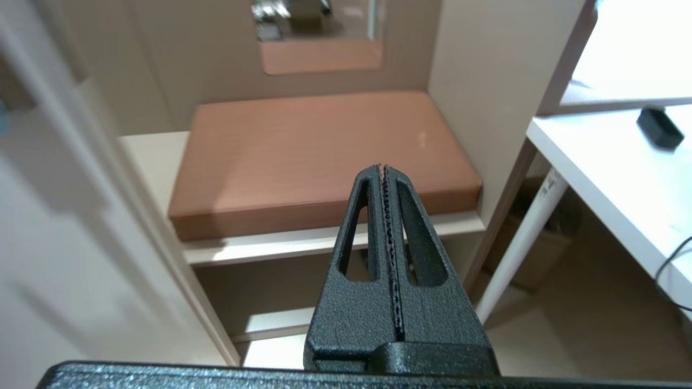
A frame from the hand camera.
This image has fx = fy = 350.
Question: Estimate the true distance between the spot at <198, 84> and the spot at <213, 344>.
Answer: 27.4in.

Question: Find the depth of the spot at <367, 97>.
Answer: 41.3in.

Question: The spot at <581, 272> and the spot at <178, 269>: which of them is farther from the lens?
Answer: The spot at <581, 272>.

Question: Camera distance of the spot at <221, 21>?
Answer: 34.5in.

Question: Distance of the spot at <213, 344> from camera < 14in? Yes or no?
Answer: No.

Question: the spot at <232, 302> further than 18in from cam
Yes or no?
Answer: Yes.

